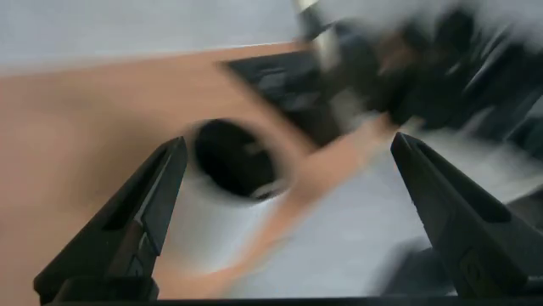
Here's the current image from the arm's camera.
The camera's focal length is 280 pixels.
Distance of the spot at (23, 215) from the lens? It's roughly 0.362 m from the lens.
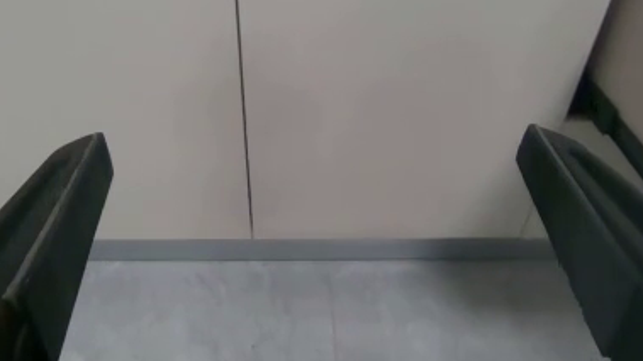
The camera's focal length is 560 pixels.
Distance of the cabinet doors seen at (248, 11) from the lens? It's roughly 0.602 m from the lens.
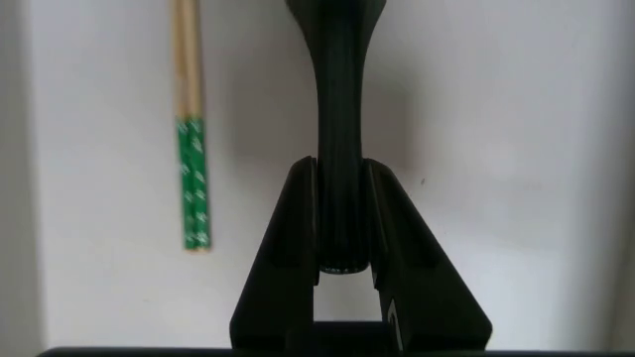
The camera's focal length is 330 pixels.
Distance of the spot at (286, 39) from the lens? It's roughly 0.159 m from the lens.
